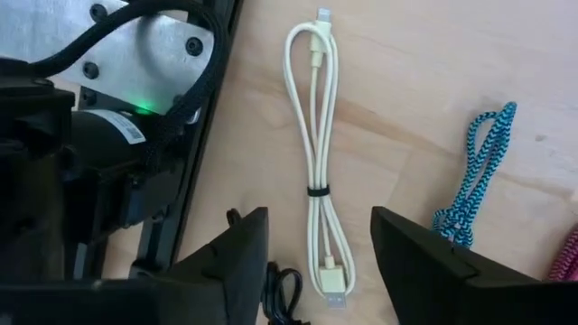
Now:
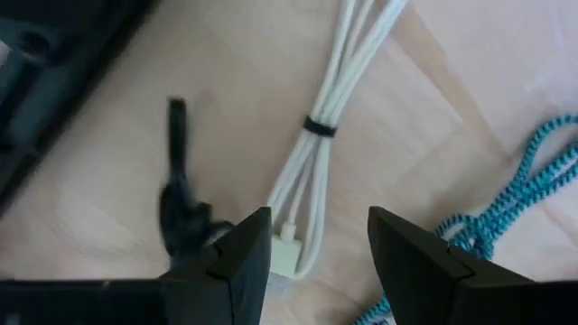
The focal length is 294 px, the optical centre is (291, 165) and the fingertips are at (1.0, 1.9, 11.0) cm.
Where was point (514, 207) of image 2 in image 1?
[475, 188]
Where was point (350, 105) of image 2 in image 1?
[330, 169]
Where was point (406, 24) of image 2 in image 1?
[341, 108]
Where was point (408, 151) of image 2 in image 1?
[385, 180]
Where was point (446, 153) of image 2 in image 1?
[412, 171]
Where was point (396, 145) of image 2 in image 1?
[374, 180]
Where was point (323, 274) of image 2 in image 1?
[370, 283]
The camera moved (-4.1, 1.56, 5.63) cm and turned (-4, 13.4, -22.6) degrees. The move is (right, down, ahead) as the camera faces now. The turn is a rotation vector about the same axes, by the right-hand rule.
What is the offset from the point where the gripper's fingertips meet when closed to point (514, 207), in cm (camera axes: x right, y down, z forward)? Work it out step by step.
Match in image 1: (475, 188)
Lens distortion: small
With the camera's turn undone = (475, 188) rotated by (4, -13.4, 22.6) degrees = (375, 215)
Parallax in x = 375 - 514 = -139 px
Pixels from centre = 375 - 291 = 84 px
Depth = (focal length * move right - pixels from centre * move ahead) / parallax = (294 * (-4.1) - 84 * 5.63) / (-139) = (-1205.4 - 472.92) / (-139) = -1678.32 / (-139) = 12.1 cm
Right of the camera = (x - centre x) * depth / focal length = (514 - 291) * 12.1 / 294 = 9.2 cm
Down from the camera = (y - centre y) * depth / focal length = (207 - 165) * 12.1 / 294 = 1.7 cm
Offset = (right, down, depth) - fingertips = (9.2, 1.7, 12.1) - (1.0, 1.9, 11.0) = (8.2, -0.2, 1.1) cm
Would closing now pinch that exact spot? no
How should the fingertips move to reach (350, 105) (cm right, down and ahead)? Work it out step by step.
Match in image 1: (330, 169)
Lens distortion: small
With the camera's turn undone = (330, 169) rotated by (4, -13.4, 22.6) degrees = (262, 150)
Parallax in x = 262 - 350 = -88 px
Pixels from centre = 262 - 291 = -29 px
Depth = (focal length * move right - pixels from centre * move ahead) / parallax = (294 * (-4.1) - (-29) * 5.63) / (-88) = (-1205.4 - (-163.27)) / (-88) = -1042.13 / (-88) = 11.8 cm
Right of the camera = (x - centre x) * depth / focal length = (350 - 291) * 11.8 / 294 = 2.4 cm
Down from the camera = (y - centre y) * depth / focal length = (105 - 165) * 11.8 / 294 = -2.4 cm
Offset = (right, down, depth) - fingertips = (2.4, -2.4, 11.8) - (1.0, 1.9, 11.0) = (1.4, -4.3, 0.8) cm
Would closing now pinch that exact spot? no
